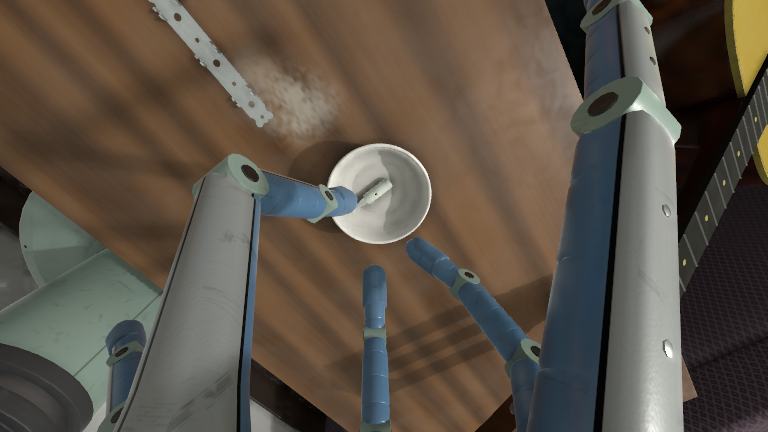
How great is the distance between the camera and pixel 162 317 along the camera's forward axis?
44 millimetres

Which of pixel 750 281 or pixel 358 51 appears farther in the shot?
pixel 750 281

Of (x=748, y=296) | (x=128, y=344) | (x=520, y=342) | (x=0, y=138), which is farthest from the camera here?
(x=748, y=296)

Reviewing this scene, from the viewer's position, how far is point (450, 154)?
24.7 centimetres

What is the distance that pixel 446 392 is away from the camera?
14.61 inches

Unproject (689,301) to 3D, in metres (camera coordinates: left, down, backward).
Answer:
(-0.622, 0.174, -0.580)

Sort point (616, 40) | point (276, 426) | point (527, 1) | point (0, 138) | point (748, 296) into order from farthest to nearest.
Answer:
point (276, 426)
point (748, 296)
point (0, 138)
point (527, 1)
point (616, 40)

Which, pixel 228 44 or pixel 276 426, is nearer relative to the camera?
pixel 228 44

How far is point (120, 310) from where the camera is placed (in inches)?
14.72

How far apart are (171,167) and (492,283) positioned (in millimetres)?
323

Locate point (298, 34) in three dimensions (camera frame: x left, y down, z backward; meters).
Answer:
(0.062, -0.132, -0.208)

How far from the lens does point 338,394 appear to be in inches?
14.34

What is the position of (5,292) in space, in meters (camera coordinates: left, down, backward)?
(0.794, 0.161, -0.598)

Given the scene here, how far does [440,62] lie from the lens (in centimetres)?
21.8

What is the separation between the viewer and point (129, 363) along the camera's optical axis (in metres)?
0.121

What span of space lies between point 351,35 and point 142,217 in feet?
0.794

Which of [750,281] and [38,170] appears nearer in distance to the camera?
[38,170]

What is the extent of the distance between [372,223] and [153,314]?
38.6 centimetres

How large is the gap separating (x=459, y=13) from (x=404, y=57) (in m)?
0.048

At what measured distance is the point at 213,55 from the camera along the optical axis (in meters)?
0.210

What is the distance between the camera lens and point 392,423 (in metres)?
0.392

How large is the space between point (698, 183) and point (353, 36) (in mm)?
380

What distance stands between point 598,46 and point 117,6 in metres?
0.288
